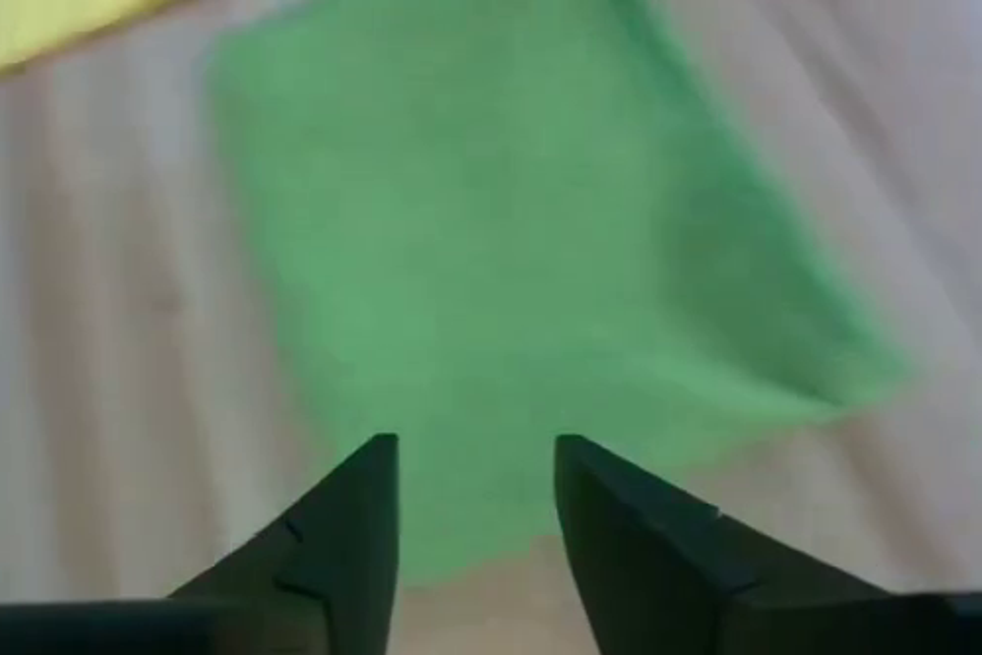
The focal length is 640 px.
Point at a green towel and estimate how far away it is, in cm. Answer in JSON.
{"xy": [546, 274], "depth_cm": 19.7}
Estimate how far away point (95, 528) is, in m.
0.227
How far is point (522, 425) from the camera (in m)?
0.188
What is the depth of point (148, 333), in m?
0.241
